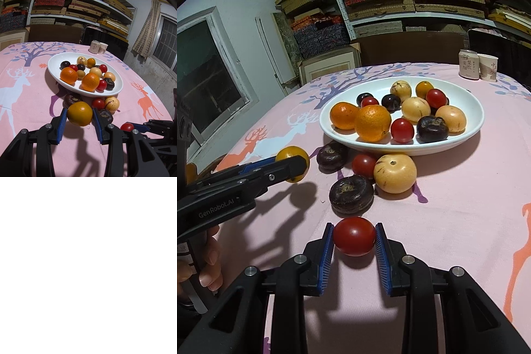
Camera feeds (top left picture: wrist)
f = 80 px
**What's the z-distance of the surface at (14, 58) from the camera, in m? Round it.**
around 0.24 m

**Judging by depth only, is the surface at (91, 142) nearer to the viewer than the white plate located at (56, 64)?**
yes

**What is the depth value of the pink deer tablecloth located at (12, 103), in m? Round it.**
around 0.12 m

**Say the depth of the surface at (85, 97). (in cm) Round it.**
around 21 cm

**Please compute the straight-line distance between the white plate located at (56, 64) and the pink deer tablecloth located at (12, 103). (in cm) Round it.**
around 19 cm

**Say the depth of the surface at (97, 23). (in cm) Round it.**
around 114 cm

